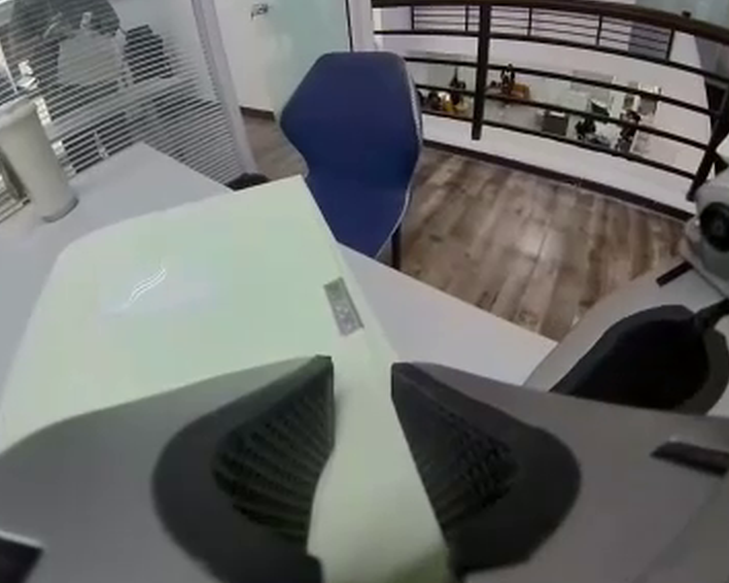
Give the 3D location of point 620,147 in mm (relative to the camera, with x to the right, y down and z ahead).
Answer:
(1584, -773, 1447)

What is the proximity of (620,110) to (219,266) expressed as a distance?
7.123 feet

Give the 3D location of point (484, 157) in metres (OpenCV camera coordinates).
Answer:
(0.741, -0.776, 1.682)

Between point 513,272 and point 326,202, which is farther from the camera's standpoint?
point 513,272

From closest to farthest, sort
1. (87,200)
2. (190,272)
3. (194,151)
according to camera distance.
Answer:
(190,272) → (87,200) → (194,151)

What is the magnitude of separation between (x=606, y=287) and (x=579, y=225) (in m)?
0.375

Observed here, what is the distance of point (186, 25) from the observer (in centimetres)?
76.2

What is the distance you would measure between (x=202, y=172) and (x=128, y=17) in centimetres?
68.2

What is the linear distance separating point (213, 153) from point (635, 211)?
2131 millimetres

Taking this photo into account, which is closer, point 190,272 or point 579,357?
point 579,357

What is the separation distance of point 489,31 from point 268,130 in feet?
5.913

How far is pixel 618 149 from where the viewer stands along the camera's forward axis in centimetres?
143.0

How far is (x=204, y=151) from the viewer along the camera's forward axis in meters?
1.130

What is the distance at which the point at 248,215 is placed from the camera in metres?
0.217

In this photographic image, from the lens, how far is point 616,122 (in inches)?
51.00

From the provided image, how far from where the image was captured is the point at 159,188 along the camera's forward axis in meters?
0.385

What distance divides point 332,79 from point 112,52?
30.87 inches

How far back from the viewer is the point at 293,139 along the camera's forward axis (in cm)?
82.4

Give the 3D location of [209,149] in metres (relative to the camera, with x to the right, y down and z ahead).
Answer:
(-0.679, -0.590, 1.142)

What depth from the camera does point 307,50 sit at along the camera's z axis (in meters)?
1.536

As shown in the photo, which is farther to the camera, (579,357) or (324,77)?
(324,77)

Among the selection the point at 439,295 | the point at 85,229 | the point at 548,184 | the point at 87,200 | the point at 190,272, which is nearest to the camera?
the point at 190,272

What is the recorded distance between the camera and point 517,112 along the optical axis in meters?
1.695
